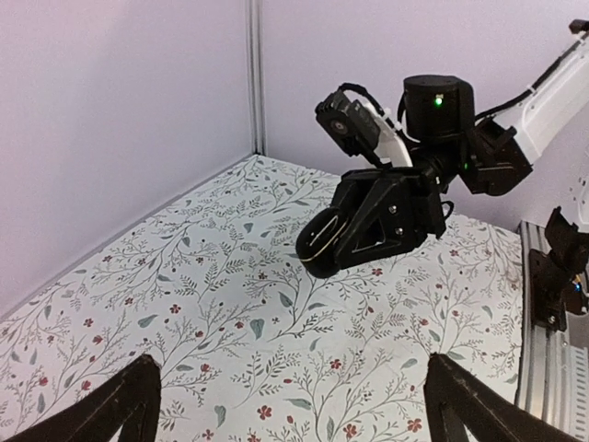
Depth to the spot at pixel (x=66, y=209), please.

Approximately 46.8 cm.

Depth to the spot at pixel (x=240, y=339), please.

Approximately 38.3 cm.

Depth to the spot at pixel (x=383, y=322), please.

Approximately 40.3 cm.

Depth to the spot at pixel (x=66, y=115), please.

Approximately 41.9 cm.

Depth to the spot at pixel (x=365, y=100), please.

Approximately 24.2 cm.

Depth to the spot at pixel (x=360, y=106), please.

Approximately 23.2 cm.

